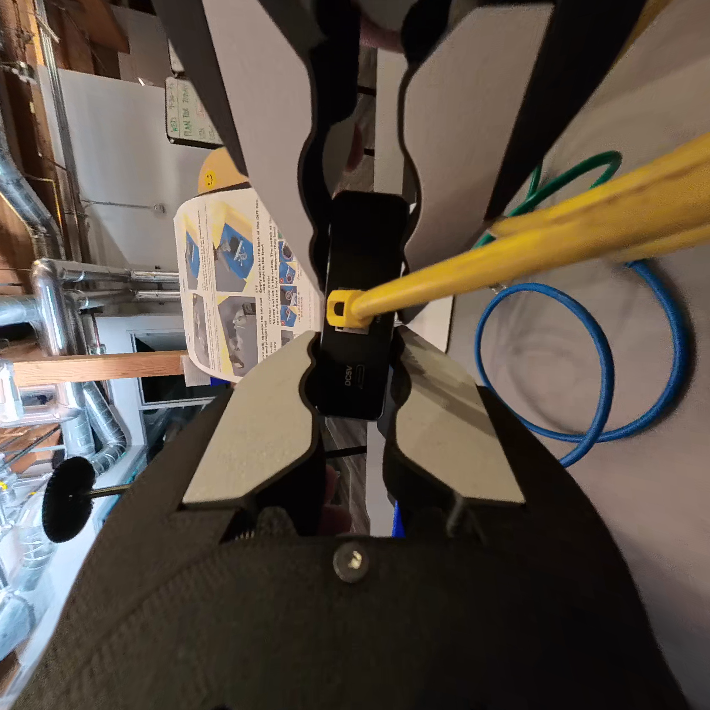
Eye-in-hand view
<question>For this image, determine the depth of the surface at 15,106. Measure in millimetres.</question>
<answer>2852 mm</answer>
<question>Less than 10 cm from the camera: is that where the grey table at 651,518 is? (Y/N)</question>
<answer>N</answer>
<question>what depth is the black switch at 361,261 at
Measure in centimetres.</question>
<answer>10.7 cm</answer>
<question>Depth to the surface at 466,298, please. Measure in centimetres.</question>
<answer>37.2 cm</answer>
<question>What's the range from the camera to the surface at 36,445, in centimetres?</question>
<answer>285.4 cm</answer>
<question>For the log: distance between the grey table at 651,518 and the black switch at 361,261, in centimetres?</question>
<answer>26.6 cm</answer>
